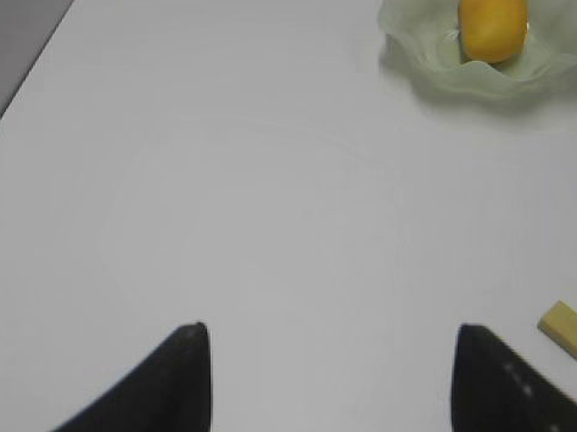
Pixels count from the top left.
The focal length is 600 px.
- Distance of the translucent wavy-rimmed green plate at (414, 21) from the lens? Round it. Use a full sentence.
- The translucent wavy-rimmed green plate at (414, 21) has a depth from the camera of 59 cm.
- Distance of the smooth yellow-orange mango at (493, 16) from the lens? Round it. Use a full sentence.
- The smooth yellow-orange mango at (493, 16) has a depth from the camera of 54 cm.
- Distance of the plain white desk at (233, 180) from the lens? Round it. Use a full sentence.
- The plain white desk at (233, 180) has a depth from the camera of 48 cm.
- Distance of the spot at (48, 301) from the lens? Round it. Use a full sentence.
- The spot at (48, 301) has a depth from the camera of 42 cm.
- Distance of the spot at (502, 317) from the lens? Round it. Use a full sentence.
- The spot at (502, 317) has a depth from the camera of 39 cm.
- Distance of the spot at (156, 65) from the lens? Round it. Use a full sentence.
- The spot at (156, 65) has a depth from the camera of 59 cm.
